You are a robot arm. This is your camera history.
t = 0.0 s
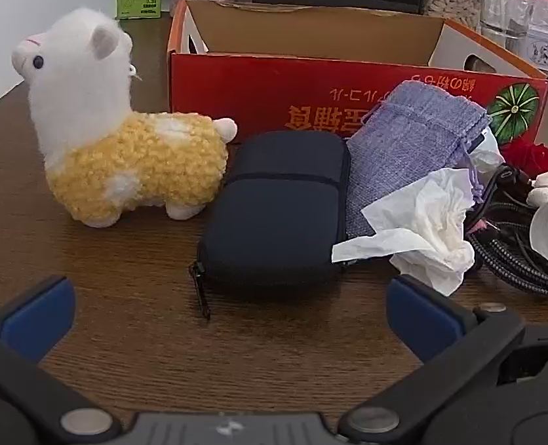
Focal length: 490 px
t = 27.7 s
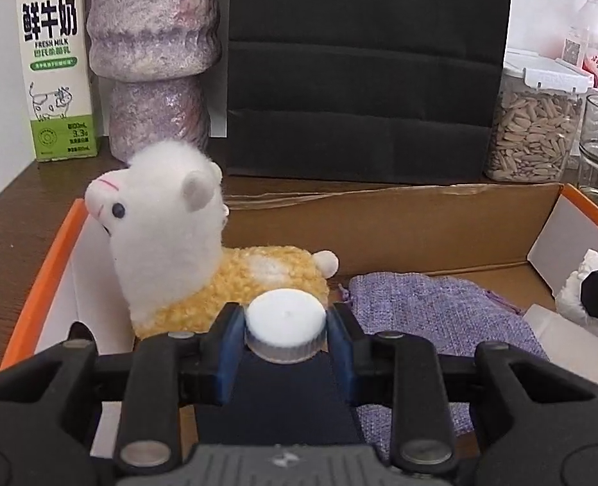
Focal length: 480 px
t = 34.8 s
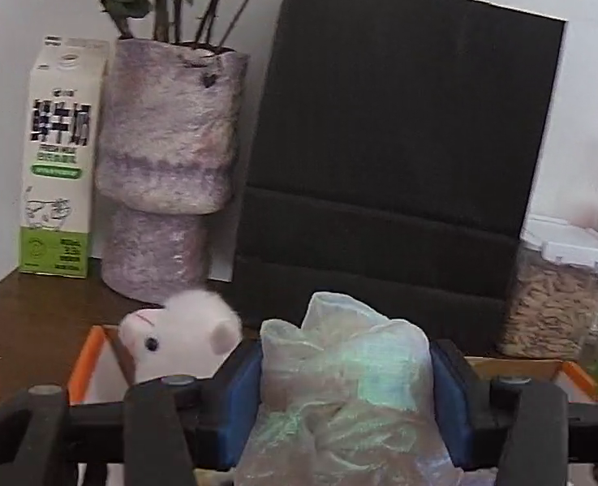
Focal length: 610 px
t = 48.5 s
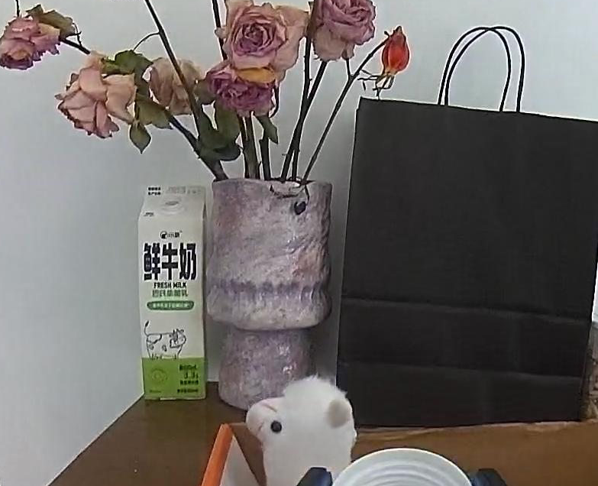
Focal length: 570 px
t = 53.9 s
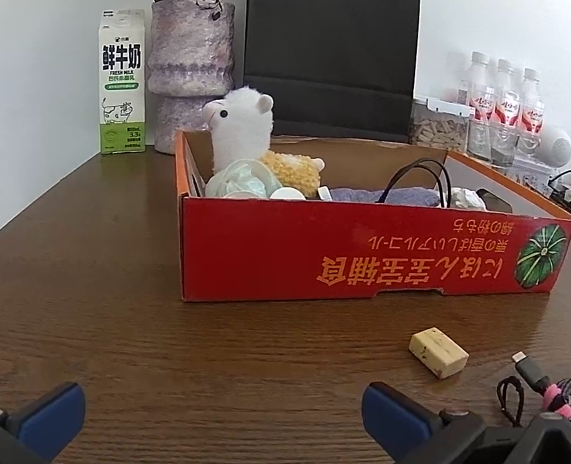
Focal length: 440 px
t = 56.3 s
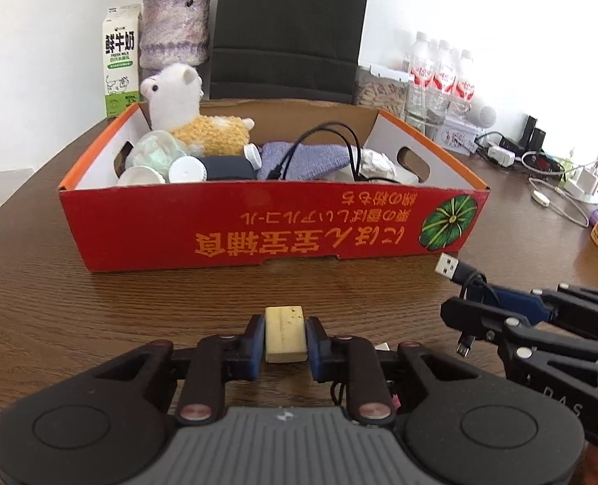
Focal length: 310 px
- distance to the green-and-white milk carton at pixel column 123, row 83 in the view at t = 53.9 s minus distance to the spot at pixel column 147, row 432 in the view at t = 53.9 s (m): 0.44
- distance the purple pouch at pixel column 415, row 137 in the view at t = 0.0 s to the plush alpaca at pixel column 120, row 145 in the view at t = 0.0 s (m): 0.17
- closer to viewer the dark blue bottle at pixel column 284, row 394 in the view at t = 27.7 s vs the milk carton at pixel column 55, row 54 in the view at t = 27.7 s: dark blue bottle
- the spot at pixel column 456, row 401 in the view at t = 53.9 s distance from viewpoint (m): 0.21
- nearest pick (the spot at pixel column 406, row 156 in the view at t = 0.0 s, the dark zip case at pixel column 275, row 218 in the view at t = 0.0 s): dark zip case at pixel column 275, row 218 in the view at t = 0.0 s
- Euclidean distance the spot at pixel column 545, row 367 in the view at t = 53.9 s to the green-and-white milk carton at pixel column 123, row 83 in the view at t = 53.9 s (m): 0.63
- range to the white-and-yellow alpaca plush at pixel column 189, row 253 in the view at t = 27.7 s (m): 0.21
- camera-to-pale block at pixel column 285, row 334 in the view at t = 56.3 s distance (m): 0.14
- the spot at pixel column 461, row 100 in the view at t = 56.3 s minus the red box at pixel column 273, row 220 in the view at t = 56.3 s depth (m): 0.37
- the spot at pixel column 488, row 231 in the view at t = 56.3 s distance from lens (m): 0.31
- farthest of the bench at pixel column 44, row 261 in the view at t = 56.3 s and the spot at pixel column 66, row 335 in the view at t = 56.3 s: bench at pixel column 44, row 261 in the view at t = 56.3 s
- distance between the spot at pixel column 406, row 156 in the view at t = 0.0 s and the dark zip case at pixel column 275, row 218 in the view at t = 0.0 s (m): 0.09
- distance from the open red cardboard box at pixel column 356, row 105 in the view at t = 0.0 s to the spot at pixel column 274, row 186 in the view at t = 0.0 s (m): 0.13
